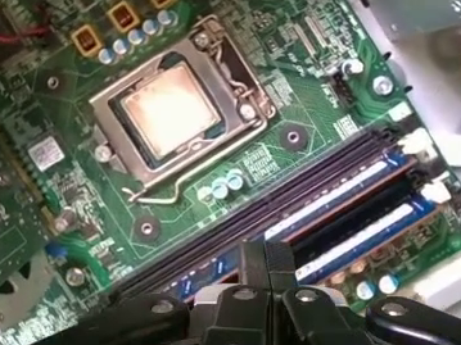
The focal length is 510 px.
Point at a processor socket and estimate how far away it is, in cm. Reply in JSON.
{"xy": [194, 103], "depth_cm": 21.2}
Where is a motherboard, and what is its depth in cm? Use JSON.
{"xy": [143, 86], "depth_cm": 21.3}
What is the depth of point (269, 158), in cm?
21.7
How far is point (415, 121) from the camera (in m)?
0.196
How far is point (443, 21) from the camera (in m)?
0.161
